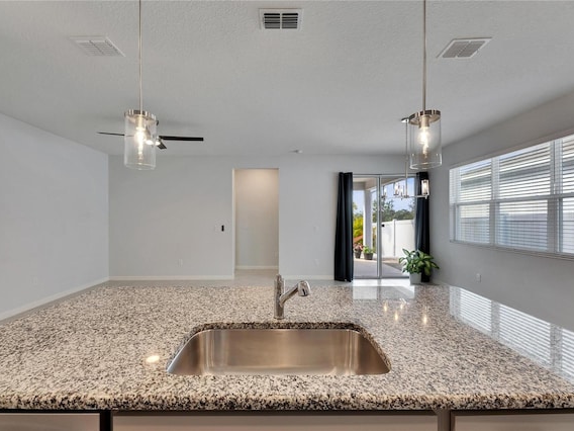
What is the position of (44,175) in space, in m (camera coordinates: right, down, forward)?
(-3.81, -0.63, 4.46)

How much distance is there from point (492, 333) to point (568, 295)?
3245 mm

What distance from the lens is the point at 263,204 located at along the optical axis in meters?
7.58

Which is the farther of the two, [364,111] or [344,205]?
[344,205]

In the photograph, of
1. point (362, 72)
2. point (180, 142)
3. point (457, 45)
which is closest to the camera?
point (457, 45)

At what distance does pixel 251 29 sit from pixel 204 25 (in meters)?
0.33

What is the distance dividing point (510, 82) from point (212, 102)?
3.13m

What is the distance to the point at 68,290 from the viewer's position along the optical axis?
194 inches

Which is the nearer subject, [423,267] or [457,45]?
[457,45]

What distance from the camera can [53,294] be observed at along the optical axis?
4.61m

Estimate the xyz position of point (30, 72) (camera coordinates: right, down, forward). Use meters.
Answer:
(-2.38, -1.32, 2.63)

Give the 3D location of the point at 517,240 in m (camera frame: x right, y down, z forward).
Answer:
(3.14, 0.34, 4.04)

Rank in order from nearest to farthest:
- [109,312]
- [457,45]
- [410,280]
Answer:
[109,312], [457,45], [410,280]

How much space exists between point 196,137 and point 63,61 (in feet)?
8.06

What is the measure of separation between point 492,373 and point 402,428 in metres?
0.30

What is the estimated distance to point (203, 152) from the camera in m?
5.87

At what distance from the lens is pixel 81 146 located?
5.31m

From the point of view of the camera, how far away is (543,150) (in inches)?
144

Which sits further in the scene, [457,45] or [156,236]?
[156,236]

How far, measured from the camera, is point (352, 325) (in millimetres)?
1214

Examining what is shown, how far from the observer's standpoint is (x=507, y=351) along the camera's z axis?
951 mm

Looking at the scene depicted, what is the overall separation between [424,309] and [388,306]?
164 mm

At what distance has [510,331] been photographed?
1.13 meters
